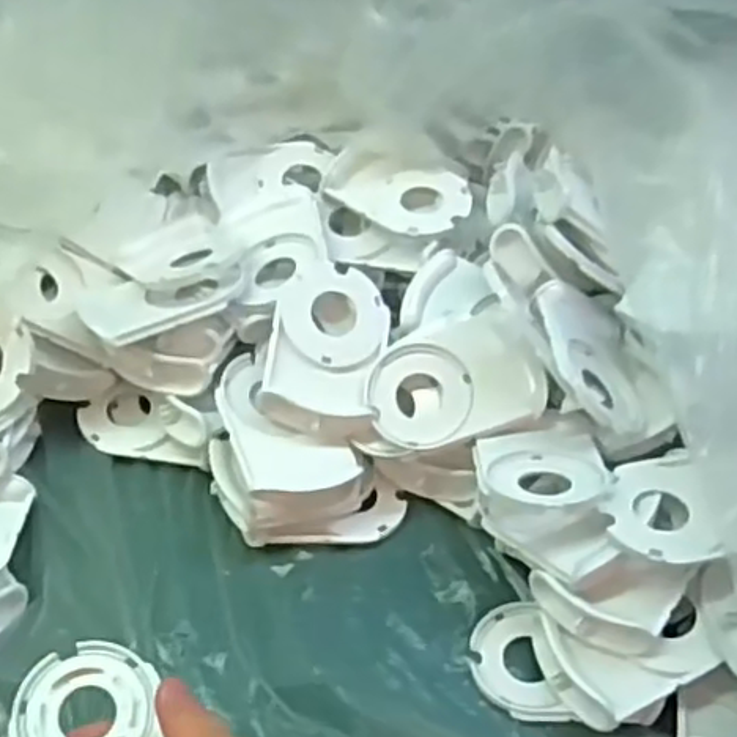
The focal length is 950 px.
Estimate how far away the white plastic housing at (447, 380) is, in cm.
46.6
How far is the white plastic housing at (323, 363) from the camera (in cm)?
47.2
